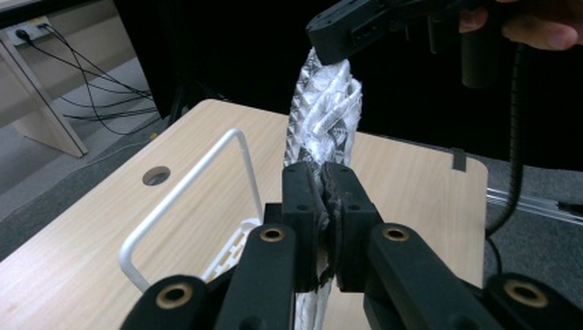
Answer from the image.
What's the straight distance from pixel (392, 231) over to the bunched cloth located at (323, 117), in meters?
approx 0.099 meters
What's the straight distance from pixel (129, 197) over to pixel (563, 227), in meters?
approx 1.438 meters
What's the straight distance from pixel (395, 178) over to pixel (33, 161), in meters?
approx 1.864 meters
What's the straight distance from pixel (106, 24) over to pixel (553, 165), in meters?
approx 2.076 meters
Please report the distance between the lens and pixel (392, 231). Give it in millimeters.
Depth: 73 millimeters.
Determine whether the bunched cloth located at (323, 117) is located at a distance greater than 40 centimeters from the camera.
no
